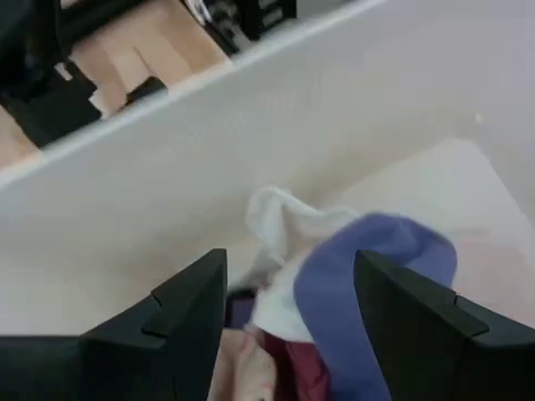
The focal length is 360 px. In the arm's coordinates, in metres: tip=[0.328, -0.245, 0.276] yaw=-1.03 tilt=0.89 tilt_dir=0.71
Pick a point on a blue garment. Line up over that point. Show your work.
Blue garment: at (328, 310)
Spot straight below the gripper: (313, 321)
Gap right in the picture ≈ 0.008 m
Gap up in the picture ≈ 0.005 m
Picture right, in the arm's axes = (cos(yaw), sin(yaw)) = (cos(-1.03), sin(-1.03)) = (0.515, -0.857)
Picture up, in the arm's axes = (-sin(yaw), cos(yaw)) = (0.857, 0.515)
Move = gap right · picture right + gap up · picture up = 0.008 · (0.515, -0.857) + 0.005 · (0.857, 0.515) = (0.008, -0.004) m
Target = tip + move = (0.328, -0.245) + (0.008, -0.004) = (0.336, -0.249) m
Distance to move = √(0.008² + (-0.004)²) = 0.009 m
Lined up to begin with (within 0.02 m)? 0.009 < 0.02, so yes
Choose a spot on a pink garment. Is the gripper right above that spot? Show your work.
Pink garment: at (243, 371)
Spot straight below the gripper: (313, 321)
Gap right in the picture ≈ -0.040 m
Gap up in the picture ≈ -0.020 m
Picture right, in the arm's axes = (cos(yaw), sin(yaw)) = (cos(-1.03), sin(-1.03)) = (0.515, -0.857)
Picture up, in the arm's axes = (-sin(yaw), cos(yaw)) = (0.857, 0.515)
Move = gap right · picture right + gap up · picture up = -0.040 · (0.515, -0.857) + (-0.020) · (0.857, 0.515) = (-0.038, 0.024) m
Target = tip + move = (0.328, -0.245) + (-0.038, 0.024) = (0.290, -0.221) m
Distance to move = √((-0.038)² + 0.024²) = 0.045 m
Lined up (within 0.02 m)? 0.045 ≥ 0.02, so no
